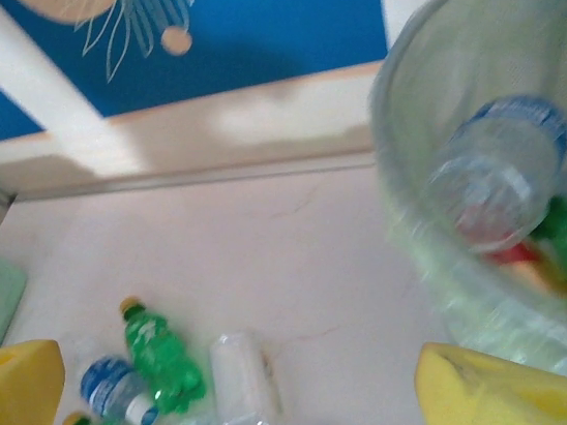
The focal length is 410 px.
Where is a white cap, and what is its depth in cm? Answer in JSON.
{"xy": [143, 412], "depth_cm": 43.2}
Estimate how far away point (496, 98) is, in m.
0.285
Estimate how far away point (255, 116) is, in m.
0.554
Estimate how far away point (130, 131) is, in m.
0.635
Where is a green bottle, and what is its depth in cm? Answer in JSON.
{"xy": [175, 378], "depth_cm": 42.5}
